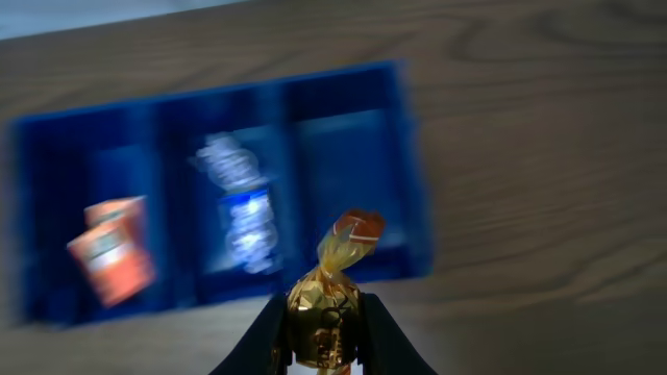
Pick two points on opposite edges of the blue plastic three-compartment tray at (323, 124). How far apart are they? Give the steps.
Real span: about 17.0 cm
Opposite edges: (201, 90), (230, 298)
Apparent span = sqrt((230 - 201)^2 + (298 - 90)^2) = 210 px
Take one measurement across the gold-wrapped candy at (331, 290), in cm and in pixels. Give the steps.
Real span: about 1.6 cm
Opposite edges: (297, 283), (358, 296)
Apparent span = sqrt((358 - 297)^2 + (296 - 283)^2) = 62 px
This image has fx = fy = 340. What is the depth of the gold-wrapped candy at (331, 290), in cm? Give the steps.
Distance = focal length * real span / apparent span = 340 * 1.6 / 62 = 8.8 cm
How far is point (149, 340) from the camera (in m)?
0.311
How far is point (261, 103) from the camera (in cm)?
25.5
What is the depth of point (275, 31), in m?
0.351
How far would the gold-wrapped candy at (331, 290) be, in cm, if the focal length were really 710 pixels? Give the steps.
Distance = focal length * real span / apparent span = 710 * 1.6 / 62 = 18.3 cm
